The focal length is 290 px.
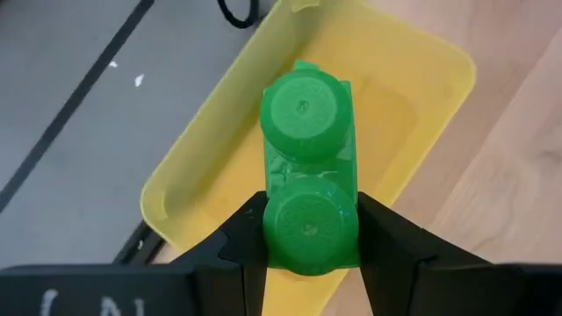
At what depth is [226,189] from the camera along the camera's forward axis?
0.22 m

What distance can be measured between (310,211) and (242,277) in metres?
0.03

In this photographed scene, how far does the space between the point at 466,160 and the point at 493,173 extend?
0.063ft

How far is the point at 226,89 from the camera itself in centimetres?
17.6

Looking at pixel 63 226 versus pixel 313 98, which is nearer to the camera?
pixel 313 98

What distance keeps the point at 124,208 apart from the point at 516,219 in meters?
1.13

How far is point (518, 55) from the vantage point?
0.673 feet

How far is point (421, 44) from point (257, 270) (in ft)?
0.51

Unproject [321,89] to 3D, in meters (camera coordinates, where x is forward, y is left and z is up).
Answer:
(0.081, -0.011, 0.020)

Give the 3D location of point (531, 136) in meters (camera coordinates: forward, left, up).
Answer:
(0.195, -0.172, 0.017)

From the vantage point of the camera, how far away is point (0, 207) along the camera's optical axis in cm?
120.1

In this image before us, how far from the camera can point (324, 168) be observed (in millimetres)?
94

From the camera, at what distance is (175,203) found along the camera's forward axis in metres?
0.19

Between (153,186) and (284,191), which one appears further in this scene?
(153,186)

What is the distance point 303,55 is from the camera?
225mm

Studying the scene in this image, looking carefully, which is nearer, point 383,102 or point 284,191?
point 284,191

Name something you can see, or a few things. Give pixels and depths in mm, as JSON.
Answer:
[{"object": "yellow bin", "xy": [219, 175], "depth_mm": 224}, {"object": "green two-stud block", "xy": [306, 168], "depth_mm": 94}]

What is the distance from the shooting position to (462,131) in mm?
203
